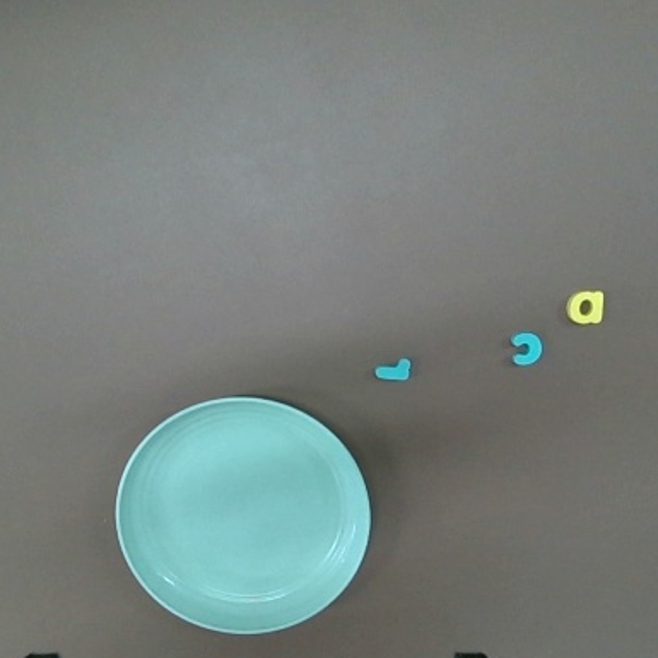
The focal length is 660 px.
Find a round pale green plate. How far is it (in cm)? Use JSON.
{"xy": [245, 511], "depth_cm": 53.8}
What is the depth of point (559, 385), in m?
0.517
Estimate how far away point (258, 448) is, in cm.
52.4
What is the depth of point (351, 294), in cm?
50.0
